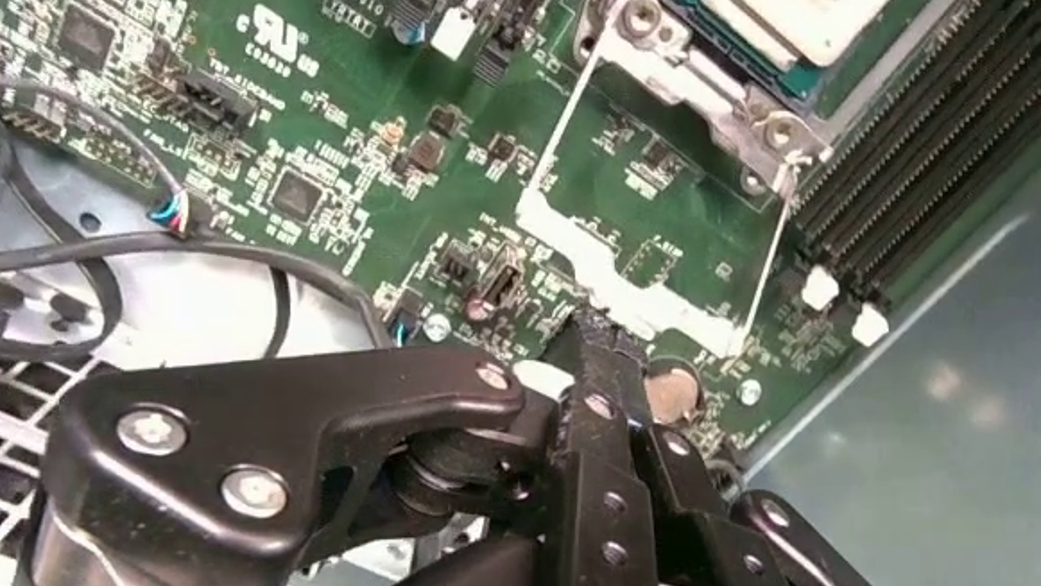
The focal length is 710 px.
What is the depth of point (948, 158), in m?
0.186
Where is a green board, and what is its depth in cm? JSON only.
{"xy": [341, 88], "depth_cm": 17.7}
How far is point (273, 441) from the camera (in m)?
0.077
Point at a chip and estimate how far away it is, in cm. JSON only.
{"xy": [86, 40], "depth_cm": 16.9}
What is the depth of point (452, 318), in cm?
21.2
